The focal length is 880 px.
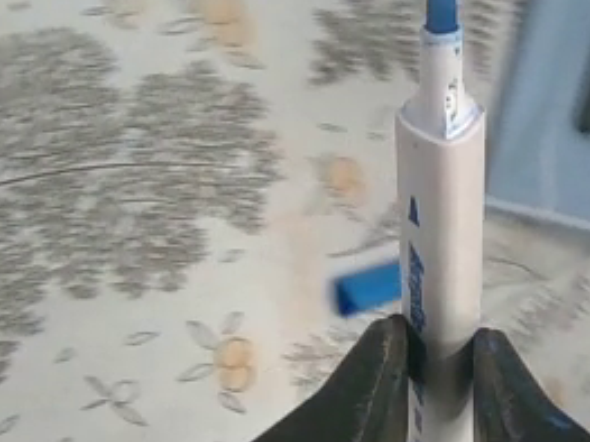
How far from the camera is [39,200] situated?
0.23 metres

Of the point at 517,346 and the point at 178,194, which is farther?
the point at 517,346

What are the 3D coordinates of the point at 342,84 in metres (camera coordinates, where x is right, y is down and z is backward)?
(0.014, -0.040, -0.260)

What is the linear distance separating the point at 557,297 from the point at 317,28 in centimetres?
14.0

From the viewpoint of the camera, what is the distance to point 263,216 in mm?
255

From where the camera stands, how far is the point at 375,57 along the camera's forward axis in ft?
0.87

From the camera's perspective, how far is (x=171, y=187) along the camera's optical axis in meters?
0.24

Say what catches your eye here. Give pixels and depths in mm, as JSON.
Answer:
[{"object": "table", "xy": [19, 140], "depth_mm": 221}]

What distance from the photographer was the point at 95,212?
0.23 m

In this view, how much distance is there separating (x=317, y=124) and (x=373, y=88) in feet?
0.07

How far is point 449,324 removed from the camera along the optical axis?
0.431 feet

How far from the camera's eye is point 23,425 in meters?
0.23

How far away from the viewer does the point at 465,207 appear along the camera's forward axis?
0.12 meters

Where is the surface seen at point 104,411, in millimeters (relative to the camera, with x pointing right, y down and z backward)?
(-49, 50, -242)

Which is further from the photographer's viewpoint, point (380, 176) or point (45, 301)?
point (380, 176)

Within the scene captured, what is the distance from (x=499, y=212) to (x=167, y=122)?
117 millimetres

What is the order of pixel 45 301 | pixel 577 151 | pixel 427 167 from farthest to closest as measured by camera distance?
pixel 577 151 > pixel 45 301 > pixel 427 167

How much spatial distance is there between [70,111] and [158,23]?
0.03 metres
